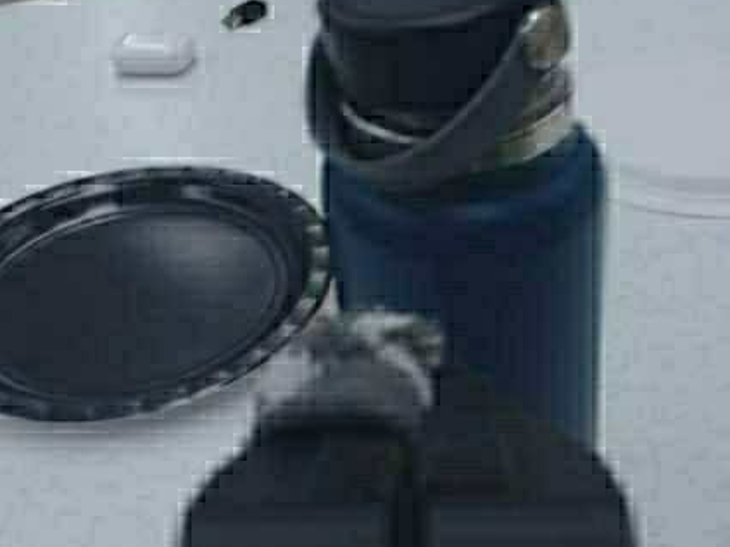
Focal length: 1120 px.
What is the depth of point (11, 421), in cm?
50.4
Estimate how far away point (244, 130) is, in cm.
70.1
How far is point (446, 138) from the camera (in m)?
0.27
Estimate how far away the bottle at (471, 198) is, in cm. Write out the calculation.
Real size ≈ 7.7 cm
Edges: (329, 222), (603, 177)
Size in the image = √((603 - 329)² + (222 - 177)²) = 278 px
Depth = focal length × real size / size in the image = 1120 × 7.7 / 278 = 31.0 cm
